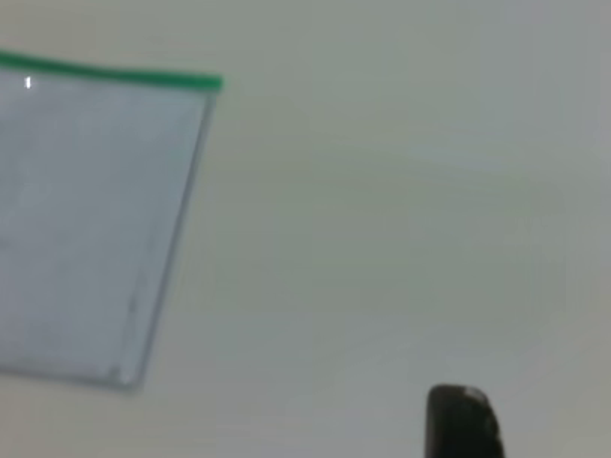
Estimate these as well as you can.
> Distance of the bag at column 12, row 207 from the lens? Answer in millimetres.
588 millimetres
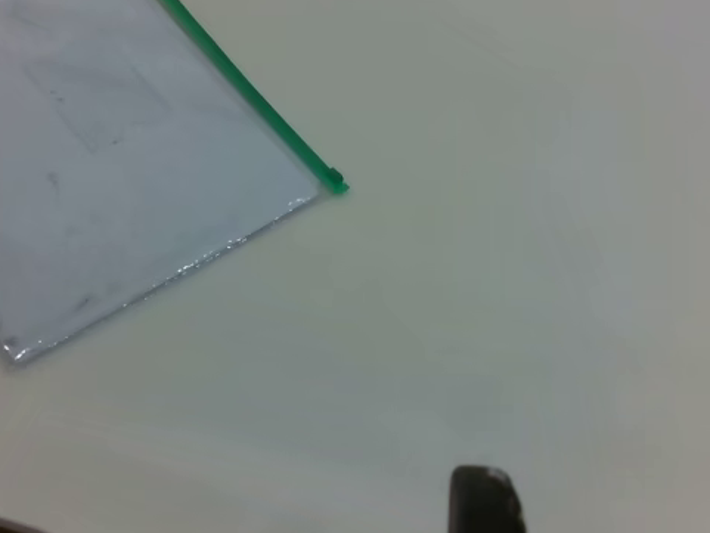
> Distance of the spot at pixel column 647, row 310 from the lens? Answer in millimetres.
566 millimetres
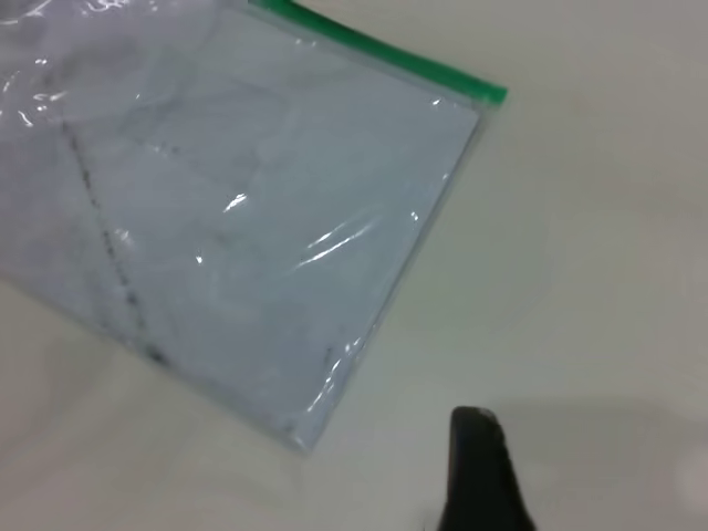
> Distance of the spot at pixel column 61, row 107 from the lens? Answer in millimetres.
439 millimetres
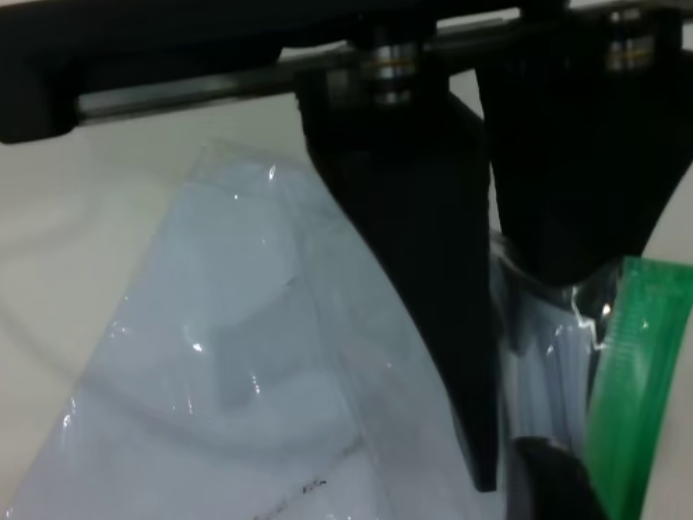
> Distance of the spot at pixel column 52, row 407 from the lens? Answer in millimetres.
290 millimetres
